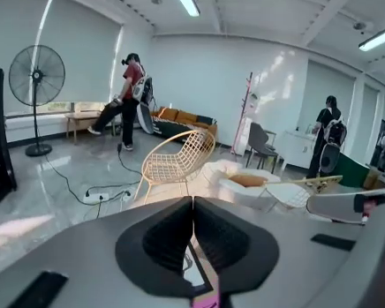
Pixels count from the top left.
How far is the surface at (282, 92) located from the surface at (209, 84)?
approx. 1.72m

What margin of depth does the surface at (259, 37) have over the surface at (84, 43)?
approx. 0.45m

Find the distance between the surface at (209, 84) and the camera.
approx. 2.96m

Checking: how far is the surface at (229, 94) from the surface at (84, 43)?
approx. 3.42m

